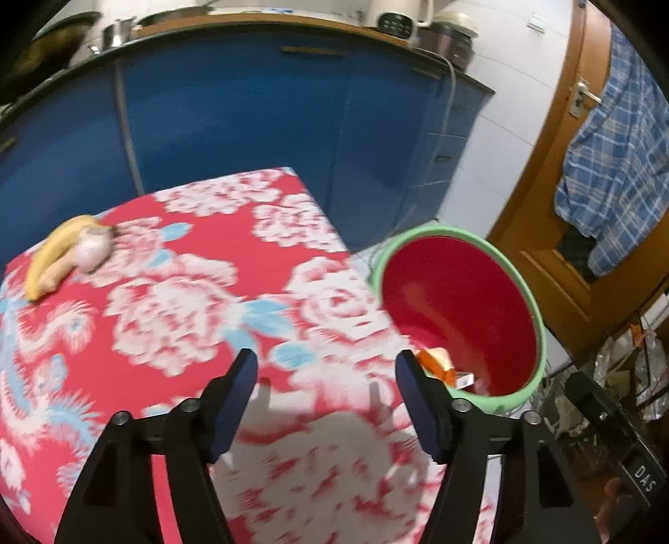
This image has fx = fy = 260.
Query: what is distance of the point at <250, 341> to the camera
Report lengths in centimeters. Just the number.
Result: 18
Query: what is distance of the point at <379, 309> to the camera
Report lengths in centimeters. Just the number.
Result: 22
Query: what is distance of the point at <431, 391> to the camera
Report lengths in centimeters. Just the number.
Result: 8
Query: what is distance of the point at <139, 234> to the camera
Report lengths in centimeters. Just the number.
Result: 24
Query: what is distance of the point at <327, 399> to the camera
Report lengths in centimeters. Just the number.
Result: 16
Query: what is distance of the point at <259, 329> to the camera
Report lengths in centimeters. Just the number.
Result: 19
